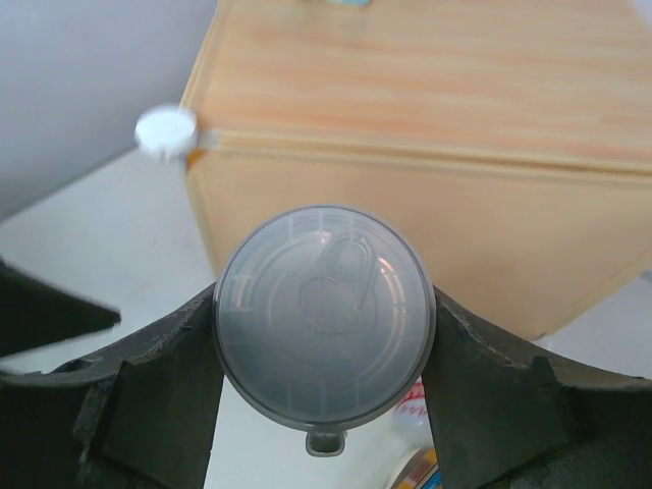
Input: Which side of the white knob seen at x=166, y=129, left or right in the camera view, faces away from the grey lid?
Output: left
Input: If I'm facing the camera, should I look to my left or right of the white knob to find the grey lid?
Output: left
Input: Does the white knob fail to be farther from the camera than the grey lid?
Output: no
Input: Would the grey lid lead if the white knob and the grey lid got reeled in toward the camera together?
Output: yes
